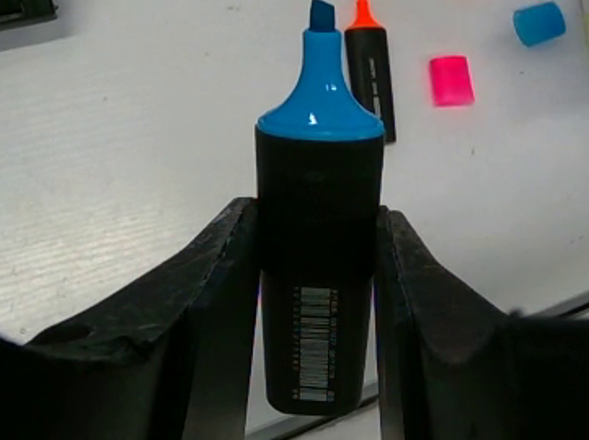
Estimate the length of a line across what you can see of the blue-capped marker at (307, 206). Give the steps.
Real size ~ 2.5 cm
Opposite edges: (258, 206), (379, 206)
Size in the image = 379 - 258 = 121 px
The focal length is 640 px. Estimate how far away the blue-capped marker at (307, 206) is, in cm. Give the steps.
Distance = focal length * real size / size in the image = 640 * 2.5 / 121 = 13.2 cm
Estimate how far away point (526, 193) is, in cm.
42.1
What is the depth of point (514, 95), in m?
0.43
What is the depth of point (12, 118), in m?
0.35
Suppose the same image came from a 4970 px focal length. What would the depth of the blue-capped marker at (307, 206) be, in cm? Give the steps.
Distance = focal length * real size / size in the image = 4970 * 2.5 / 121 = 102.7 cm
